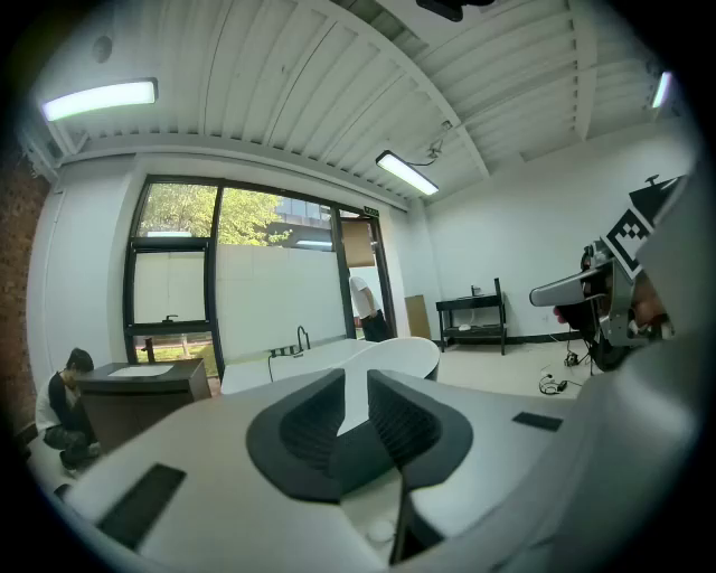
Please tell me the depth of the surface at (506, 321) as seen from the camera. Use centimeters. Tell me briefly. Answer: The surface at (506, 321) is at a depth of 265.1cm.
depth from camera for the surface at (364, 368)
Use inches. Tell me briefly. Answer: The range from the camera to the surface at (364, 368) is 55.1in.
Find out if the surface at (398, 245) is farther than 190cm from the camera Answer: Yes.
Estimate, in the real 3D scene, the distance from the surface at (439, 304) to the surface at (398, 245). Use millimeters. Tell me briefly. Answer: The segment joining the surface at (439, 304) and the surface at (398, 245) has a length of 1503mm.
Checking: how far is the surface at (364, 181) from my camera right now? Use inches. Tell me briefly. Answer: The surface at (364, 181) appears at a camera distance of 117.2in.
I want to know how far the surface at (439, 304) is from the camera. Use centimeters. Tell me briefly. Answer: From the viewpoint of this photo, the surface at (439, 304) is 317.1cm away.
